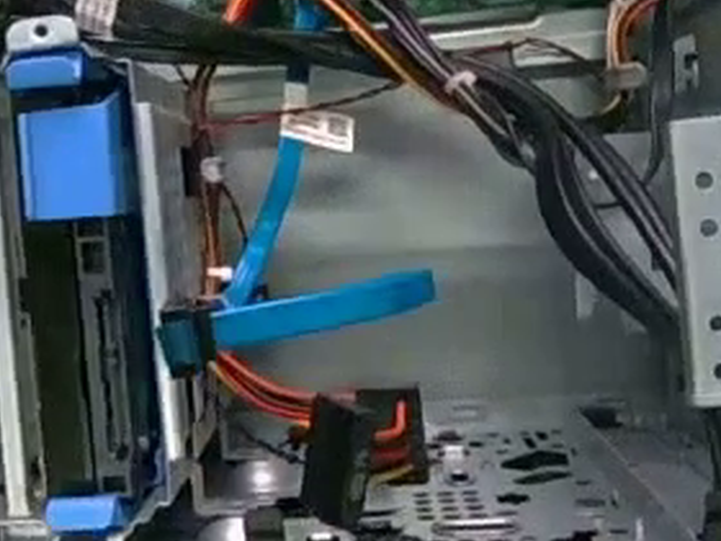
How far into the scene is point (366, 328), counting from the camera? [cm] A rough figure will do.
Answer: Point (366, 328) sits about 40 centimeters away.
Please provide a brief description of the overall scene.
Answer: The photo shows the interior of what appears to be a computer case, with a grey metal cage holding blue plastic parts on the left. A flat blue cable extends from a dark connector near the centre, and black connectors with red and orange wires lie below it. Bundles of dark and coloured wires run across the top and down the right side, above a perforated metal floor.
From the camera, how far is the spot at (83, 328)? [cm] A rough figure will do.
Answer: Estimated at 24 centimeters.
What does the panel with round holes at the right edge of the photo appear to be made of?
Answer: Metal
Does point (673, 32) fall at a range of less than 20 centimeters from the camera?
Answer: nope
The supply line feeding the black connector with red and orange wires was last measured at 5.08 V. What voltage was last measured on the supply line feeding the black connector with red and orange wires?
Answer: 5.08 V
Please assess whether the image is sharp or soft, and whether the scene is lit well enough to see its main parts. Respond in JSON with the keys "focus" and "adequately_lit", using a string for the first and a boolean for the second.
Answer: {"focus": "soft", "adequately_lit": true}
